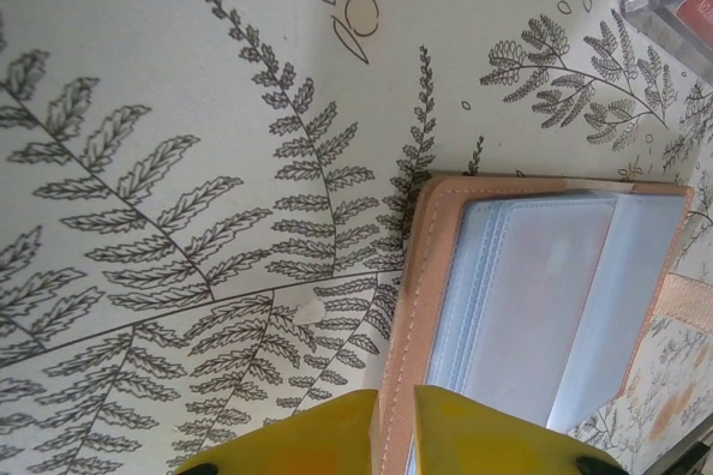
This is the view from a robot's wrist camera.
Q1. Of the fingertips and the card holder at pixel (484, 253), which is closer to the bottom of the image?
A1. The fingertips

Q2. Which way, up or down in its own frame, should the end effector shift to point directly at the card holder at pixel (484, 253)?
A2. Up

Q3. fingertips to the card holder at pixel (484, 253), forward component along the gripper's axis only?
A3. ~2.8cm

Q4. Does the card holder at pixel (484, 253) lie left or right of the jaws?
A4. Right

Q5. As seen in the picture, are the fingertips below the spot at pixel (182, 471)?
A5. No

